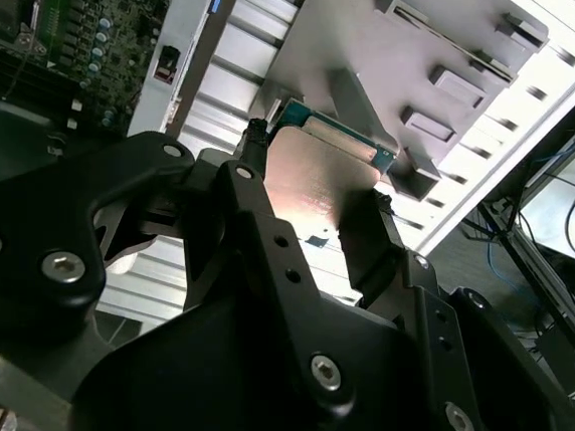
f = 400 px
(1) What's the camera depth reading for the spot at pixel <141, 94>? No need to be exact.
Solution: 8 inches
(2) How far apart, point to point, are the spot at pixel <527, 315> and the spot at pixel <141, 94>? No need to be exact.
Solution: 92 inches
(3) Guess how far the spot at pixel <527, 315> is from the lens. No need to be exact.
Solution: 81 inches
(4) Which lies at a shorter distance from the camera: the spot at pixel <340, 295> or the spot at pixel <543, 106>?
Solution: the spot at pixel <543, 106>
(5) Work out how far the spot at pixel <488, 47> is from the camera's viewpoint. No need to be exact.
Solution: 15 inches
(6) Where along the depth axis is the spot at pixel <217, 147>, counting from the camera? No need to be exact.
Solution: 17 inches
